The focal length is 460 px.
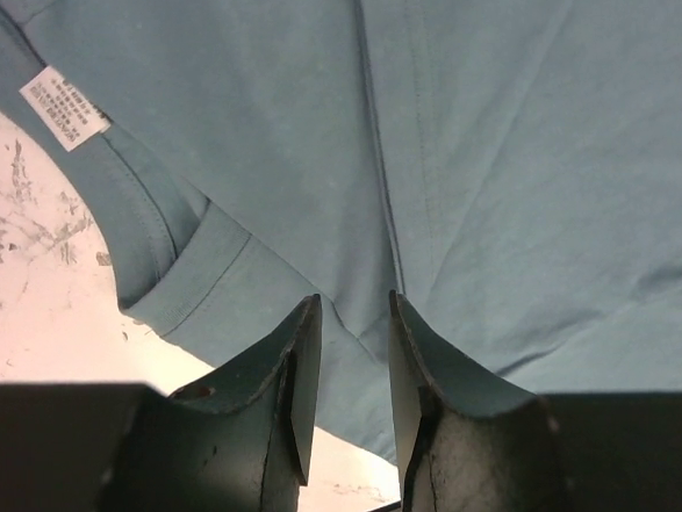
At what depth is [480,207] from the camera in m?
0.210

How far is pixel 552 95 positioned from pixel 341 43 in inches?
3.67

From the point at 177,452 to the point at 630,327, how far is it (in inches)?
10.80

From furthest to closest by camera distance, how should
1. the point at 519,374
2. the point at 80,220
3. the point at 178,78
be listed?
the point at 519,374 > the point at 80,220 > the point at 178,78

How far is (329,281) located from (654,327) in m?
0.189

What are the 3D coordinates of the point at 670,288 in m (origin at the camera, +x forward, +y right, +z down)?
(0.240, 0.180, 0.018)

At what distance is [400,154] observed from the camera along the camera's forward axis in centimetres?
19.6

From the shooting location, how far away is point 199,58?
17.4 cm

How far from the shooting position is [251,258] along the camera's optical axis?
21.1 cm

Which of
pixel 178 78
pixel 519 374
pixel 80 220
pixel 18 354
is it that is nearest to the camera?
pixel 178 78

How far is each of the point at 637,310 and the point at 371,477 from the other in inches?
7.23

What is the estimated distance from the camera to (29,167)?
0.609 feet

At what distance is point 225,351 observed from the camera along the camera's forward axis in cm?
23.1

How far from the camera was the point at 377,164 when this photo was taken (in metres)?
0.197

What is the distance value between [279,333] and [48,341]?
0.168 metres

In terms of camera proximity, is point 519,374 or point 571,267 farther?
point 519,374

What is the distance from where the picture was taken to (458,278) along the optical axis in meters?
0.225

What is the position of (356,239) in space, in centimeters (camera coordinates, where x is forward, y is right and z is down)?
(21.1, 0.7, -0.8)

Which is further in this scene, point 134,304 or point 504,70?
point 134,304

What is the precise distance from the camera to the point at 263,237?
0.207m

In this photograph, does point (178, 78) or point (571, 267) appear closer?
point (178, 78)

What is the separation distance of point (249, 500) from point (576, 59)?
202 mm

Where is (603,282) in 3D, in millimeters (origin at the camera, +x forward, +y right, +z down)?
(234, 139, 14)
